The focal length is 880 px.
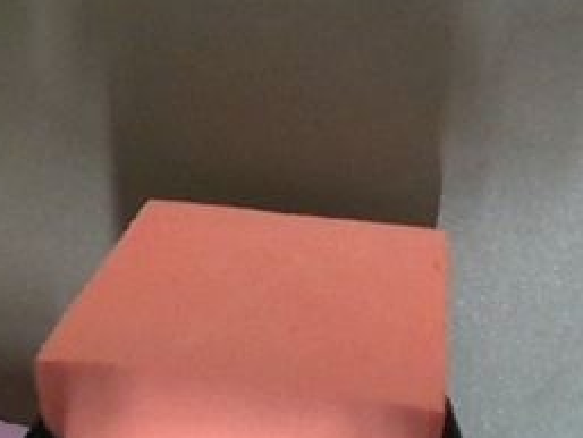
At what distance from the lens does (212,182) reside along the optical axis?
19.3 cm

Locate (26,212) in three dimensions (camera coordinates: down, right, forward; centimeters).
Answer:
(-0.2, -6.1, 20.4)

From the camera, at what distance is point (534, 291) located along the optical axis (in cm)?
19.2

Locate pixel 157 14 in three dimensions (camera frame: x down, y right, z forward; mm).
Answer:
(-43, -28, 180)

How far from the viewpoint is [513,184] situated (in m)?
0.18

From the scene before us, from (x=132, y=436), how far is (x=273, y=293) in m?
0.03

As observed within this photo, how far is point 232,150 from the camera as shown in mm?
189

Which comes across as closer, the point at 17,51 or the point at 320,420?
the point at 320,420

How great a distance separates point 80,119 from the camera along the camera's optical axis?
7.56 inches

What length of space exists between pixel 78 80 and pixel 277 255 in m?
0.06

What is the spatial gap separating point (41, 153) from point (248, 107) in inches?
1.93

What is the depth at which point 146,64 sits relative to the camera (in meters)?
0.18

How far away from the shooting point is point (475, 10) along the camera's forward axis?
170 mm

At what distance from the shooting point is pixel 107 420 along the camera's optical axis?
13.6cm

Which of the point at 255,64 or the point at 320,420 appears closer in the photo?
the point at 320,420

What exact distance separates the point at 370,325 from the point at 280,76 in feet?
0.20

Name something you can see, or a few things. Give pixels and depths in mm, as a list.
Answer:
- orange block (257,420): 132 mm
